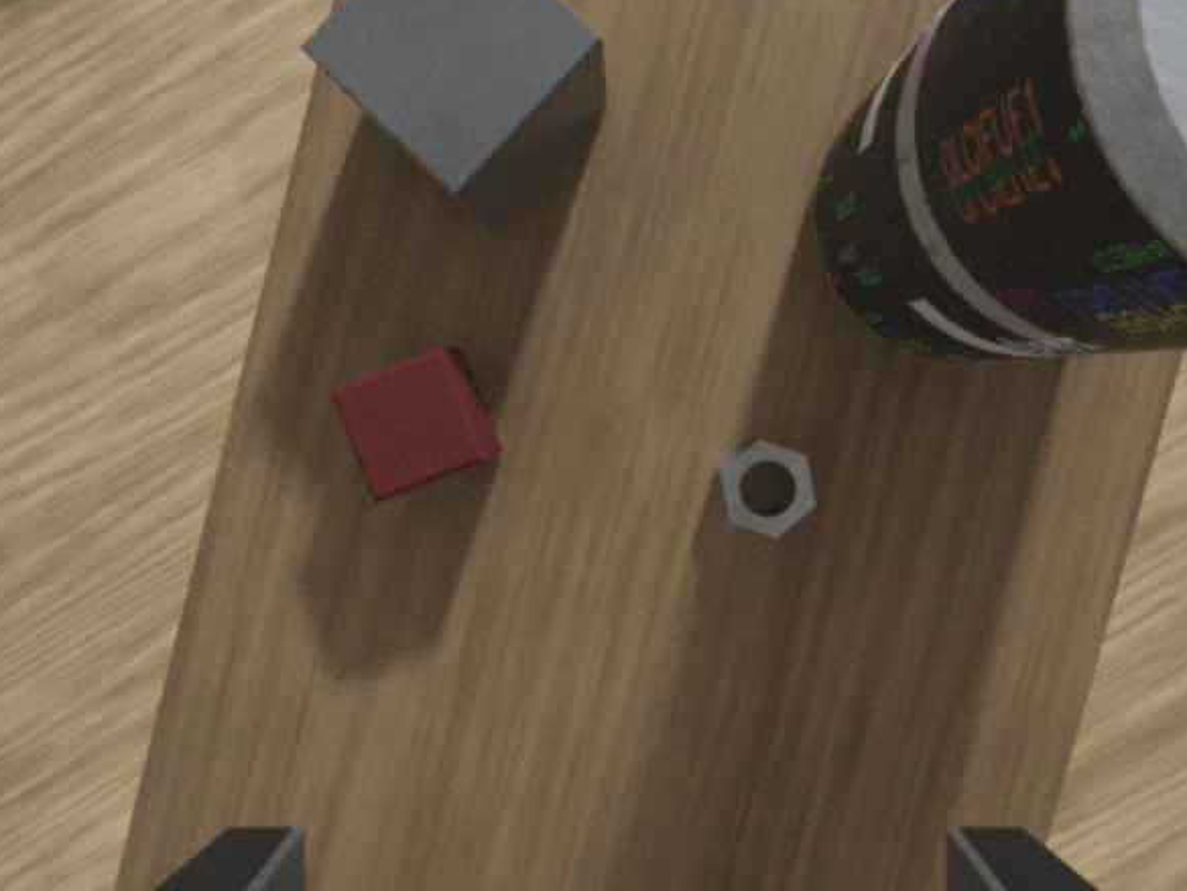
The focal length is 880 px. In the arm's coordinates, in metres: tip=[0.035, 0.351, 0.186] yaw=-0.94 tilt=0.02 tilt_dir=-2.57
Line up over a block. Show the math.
Block: at (415, 422)
Spot straight below the gripper: (625, 634)
Gap right in the image: about -0.042 m
Gap up in the image: about 0.051 m
Image right, in the arm's axes = (cos(yaw), sin(yaw)) = (cos(-0.94), sin(-0.94)) = (0.590, -0.808)
Image up, in the arm's axes = (-sin(yaw), cos(yaw)) = (0.808, 0.590)
Move = gap right * image right + gap up * image up = -0.042 * (0.590, -0.808) + 0.051 * (0.808, 0.590) = (0.016, 0.064) m
New position = tip + move = (0.035, 0.351) + (0.016, 0.064) = (0.051, 0.415) m
Distance to move = sqrt(0.016^2 + 0.064^2) = 0.066 m
Lined up to begin with (within 0.02 m)? 0.066 >= 0.02, so no
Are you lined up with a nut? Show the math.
Nut: at (785, 507)
Spot straight below the gripper: (625, 634)
Gap right in the image: about 0.035 m
Gap up in the image: about 0.031 m
Image right, in the arm's axes = (cos(yaw), sin(yaw)) = (cos(-0.94), sin(-0.94)) = (0.590, -0.808)
Image up, in the arm's axes = (-sin(yaw), cos(yaw)) = (0.808, 0.590)
Move = gap right * image right + gap up * image up = 0.035 * (0.590, -0.808) + 0.031 * (0.808, 0.590) = (0.046, -0.010) m
New position = tip + move = (0.035, 0.351) + (0.046, -0.010) = (0.081, 0.341) m
Distance to move = sqrt(0.046^2 + (-0.010)^2) = 0.047 m
Lined up (within 0.02 m)? 0.047 >= 0.02, so no
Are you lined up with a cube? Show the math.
Cube: at (464, 62)
Spot straight below the gripper: (625, 634)
Gap right in the image: about -0.030 m
Gap up in the image: about 0.117 m
Image right, in the arm's axes = (cos(yaw), sin(yaw)) = (cos(-0.94), sin(-0.94)) = (0.590, -0.808)
Image up, in the arm's axes = (-sin(yaw), cos(yaw)) = (0.808, 0.590)
Move = gap right * image right + gap up * image up = -0.030 * (0.590, -0.808) + 0.117 * (0.808, 0.590) = (0.077, 0.093) m
New position = tip + move = (0.035, 0.351) + (0.077, 0.093) = (0.112, 0.444) m
Distance to move = sqrt(0.077^2 + 0.093^2) = 0.121 m
Lined up (within 0.02 m)? 0.121 >= 0.02, so no
